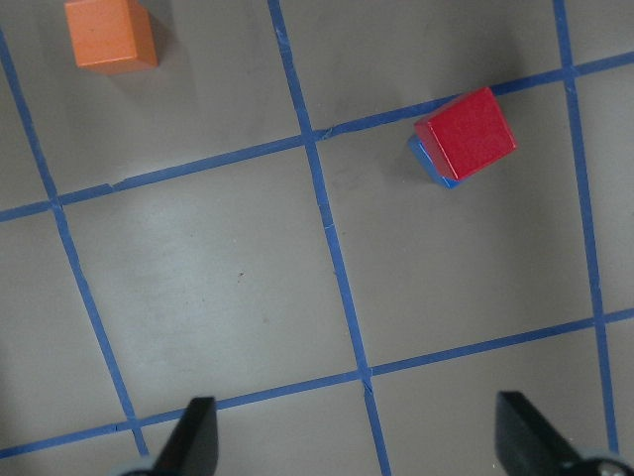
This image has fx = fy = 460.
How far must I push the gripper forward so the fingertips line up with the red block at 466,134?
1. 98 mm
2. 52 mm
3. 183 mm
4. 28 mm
3.
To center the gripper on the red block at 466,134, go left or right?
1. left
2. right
2.
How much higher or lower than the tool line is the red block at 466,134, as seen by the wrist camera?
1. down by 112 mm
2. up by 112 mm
2.
